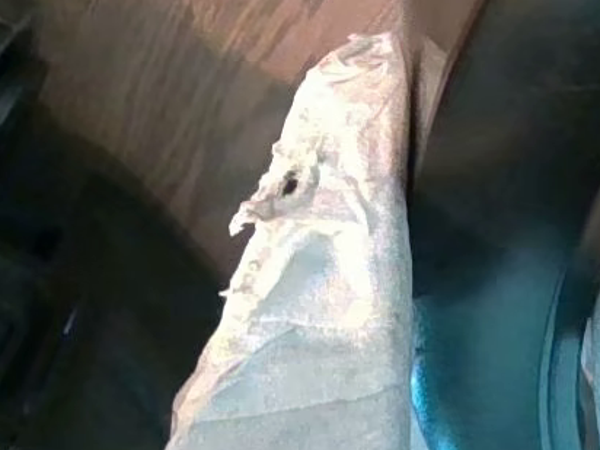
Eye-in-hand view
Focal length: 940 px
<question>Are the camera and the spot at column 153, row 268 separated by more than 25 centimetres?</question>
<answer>Yes</answer>
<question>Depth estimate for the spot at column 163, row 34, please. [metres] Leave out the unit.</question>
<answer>0.485</answer>
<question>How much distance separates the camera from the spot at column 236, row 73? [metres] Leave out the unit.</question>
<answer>0.494</answer>
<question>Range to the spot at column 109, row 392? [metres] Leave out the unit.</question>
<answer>0.381</answer>
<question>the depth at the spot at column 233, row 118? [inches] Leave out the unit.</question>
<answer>20.3</answer>
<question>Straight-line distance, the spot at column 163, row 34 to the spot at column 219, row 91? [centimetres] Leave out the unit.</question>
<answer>4.2</answer>
